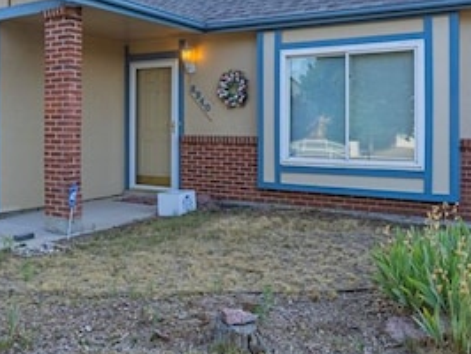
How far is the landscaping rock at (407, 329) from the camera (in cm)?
350.4
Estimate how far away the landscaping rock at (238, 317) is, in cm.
351.0
